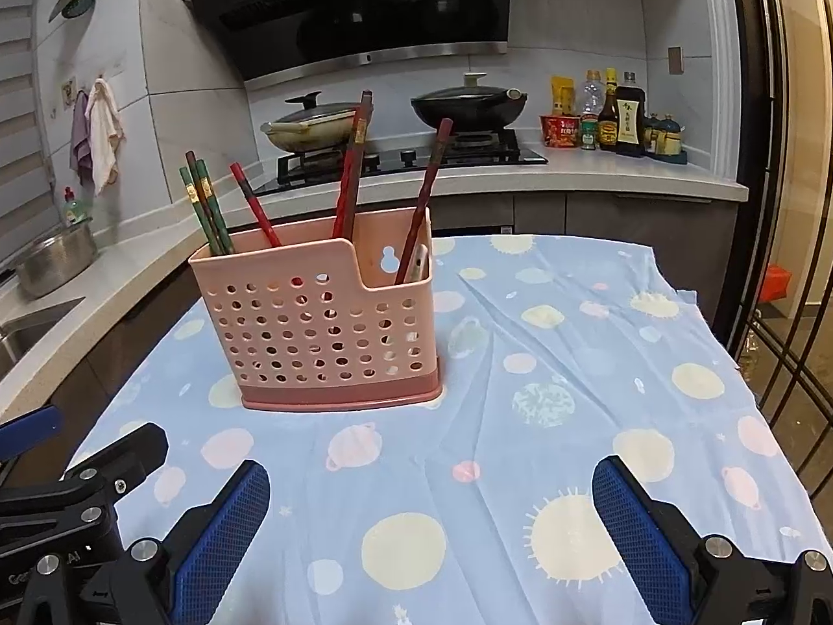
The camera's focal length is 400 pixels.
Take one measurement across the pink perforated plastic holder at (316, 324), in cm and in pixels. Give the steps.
Actual size: about 16.0 cm
Edge pixels: (304, 220), (331, 409)
Apparent size = sqrt((331 - 304)^2 + (409 - 220)^2) = 191 px
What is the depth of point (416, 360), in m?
0.317
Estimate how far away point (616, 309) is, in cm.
42.5
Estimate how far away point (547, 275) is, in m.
0.500
